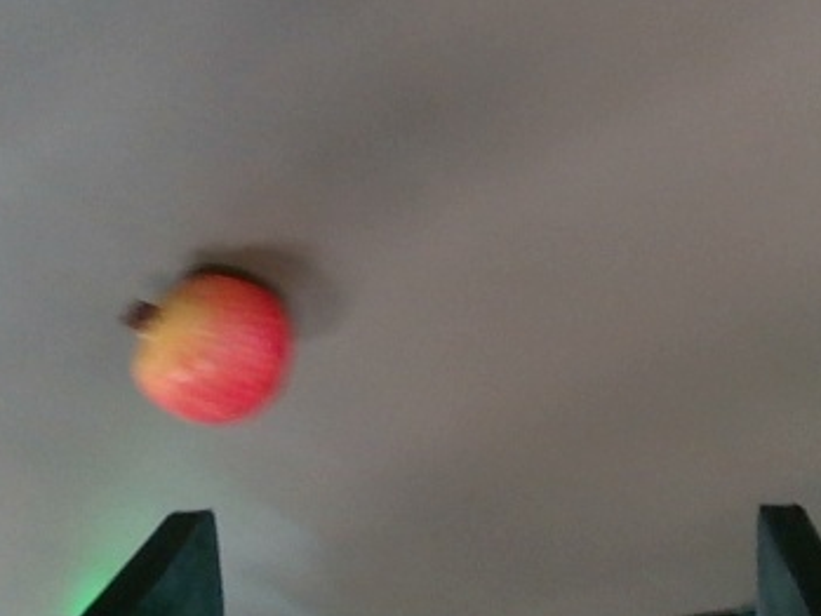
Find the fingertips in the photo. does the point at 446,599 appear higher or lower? The point at 446,599 is lower in the photo.
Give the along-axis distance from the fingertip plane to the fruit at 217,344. 28.3 cm or so.
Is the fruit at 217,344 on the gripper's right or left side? The answer is left.
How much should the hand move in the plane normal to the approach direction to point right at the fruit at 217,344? Move the gripper 15.1 cm to the left and 5.0 cm down.
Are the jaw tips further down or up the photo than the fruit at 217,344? The jaw tips are further down in the photo.
